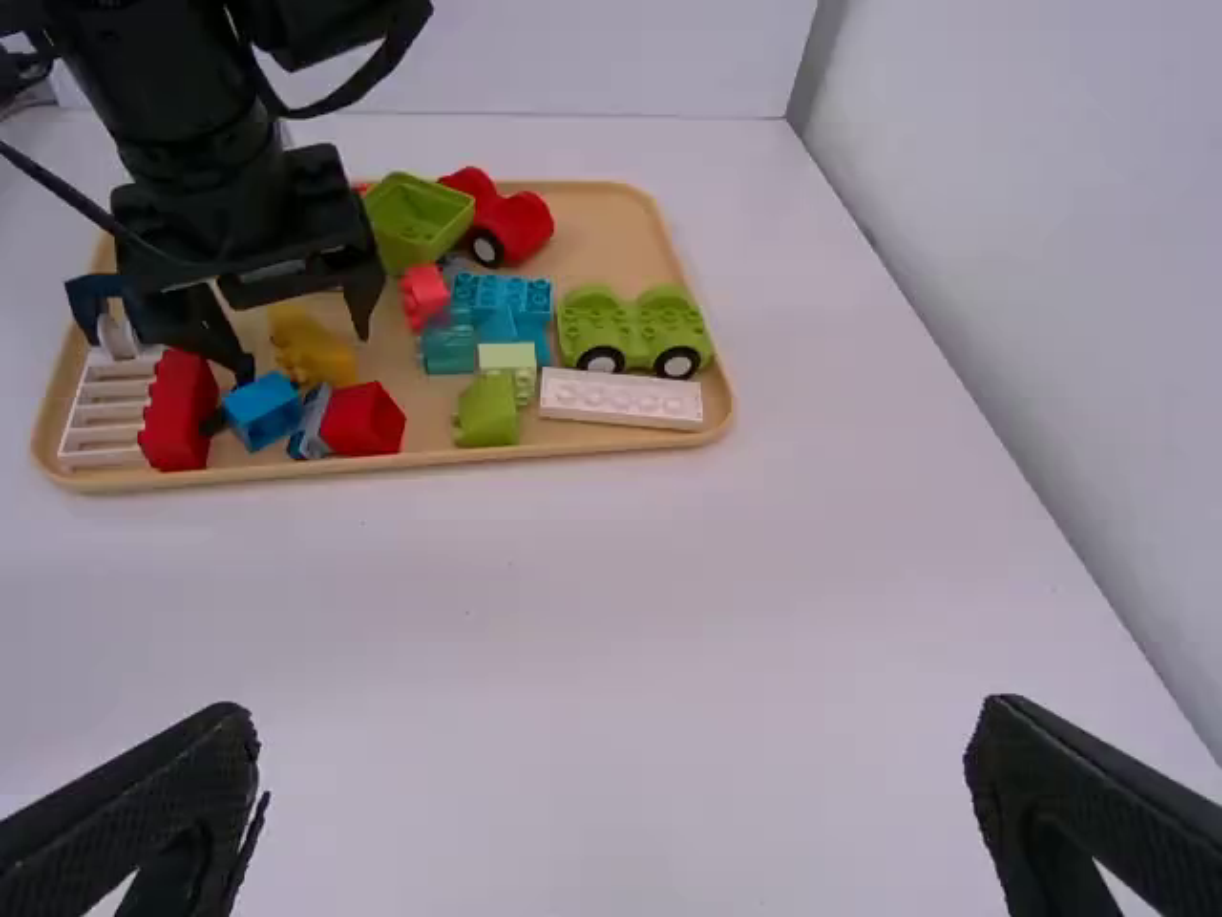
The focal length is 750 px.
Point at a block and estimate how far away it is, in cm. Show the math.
Pixel: (621, 400)
Edges: (540, 392), (702, 406)
Span in pixels = √((702 - 540)² + (406 - 392)²) = 163 px
Physical span ≈ 9.6 cm
Depth = focal length × physical span / span in pixels = 750 × 9.6 / 163 = 44.2 cm
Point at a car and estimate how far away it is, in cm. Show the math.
Pixel: (655, 335)
Edges: (558, 332), (707, 332)
Span in pixels = 707 - 558 = 149 px
Physical span ≈ 9.4 cm
Depth = focal length × physical span / span in pixels = 750 × 9.4 / 149 = 47.3 cm
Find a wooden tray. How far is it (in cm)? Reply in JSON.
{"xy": [613, 239], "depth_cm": 55.6}
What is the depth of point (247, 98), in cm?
28.1
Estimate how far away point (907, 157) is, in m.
0.589
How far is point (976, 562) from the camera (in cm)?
41.9
